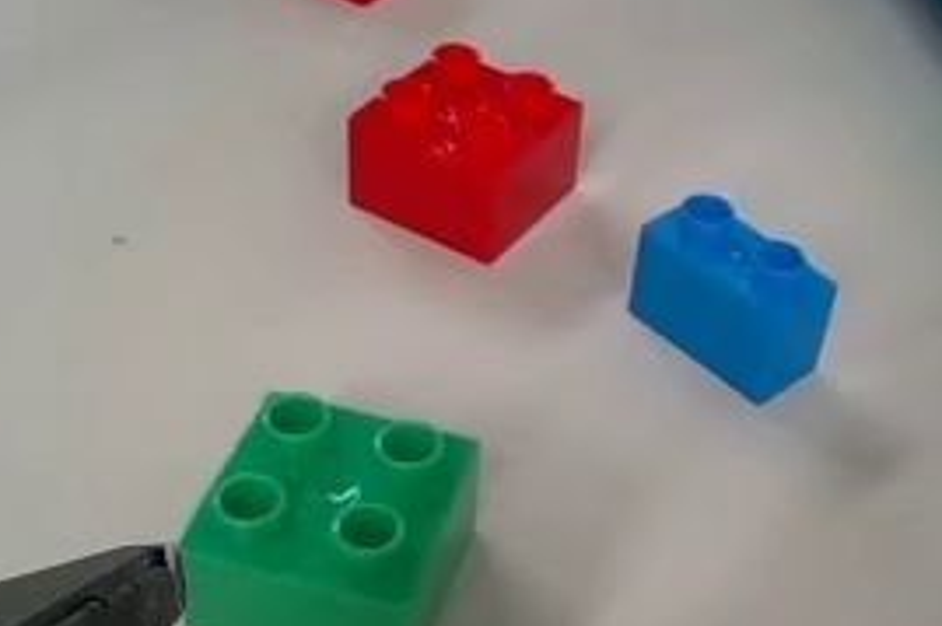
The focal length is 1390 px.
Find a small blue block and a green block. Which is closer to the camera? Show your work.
Small blue block: at (730, 292), depth ≈ 22.3 cm
Green block: at (330, 529), depth ≈ 17.4 cm
Depths: 17.4 < 22.3
Answer: green block
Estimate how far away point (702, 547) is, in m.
0.207
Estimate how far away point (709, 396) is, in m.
0.231
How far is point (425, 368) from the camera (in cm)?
22.8
